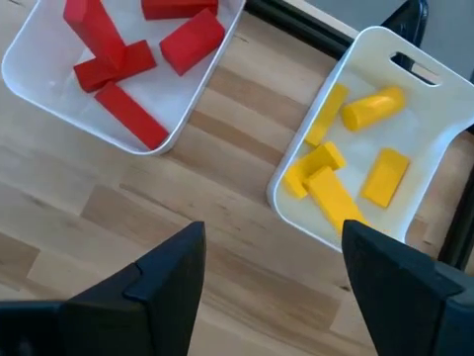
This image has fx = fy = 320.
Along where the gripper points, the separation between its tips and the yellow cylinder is 10 in.
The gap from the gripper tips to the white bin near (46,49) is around 11 in.
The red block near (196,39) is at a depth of 12 in.
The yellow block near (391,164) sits 14 in from the camera.
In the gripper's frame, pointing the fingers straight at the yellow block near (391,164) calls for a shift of 6 in right and 2 in down.
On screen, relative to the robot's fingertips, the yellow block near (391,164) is higher.
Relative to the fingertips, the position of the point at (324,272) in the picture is lower.
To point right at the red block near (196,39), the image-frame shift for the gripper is up.
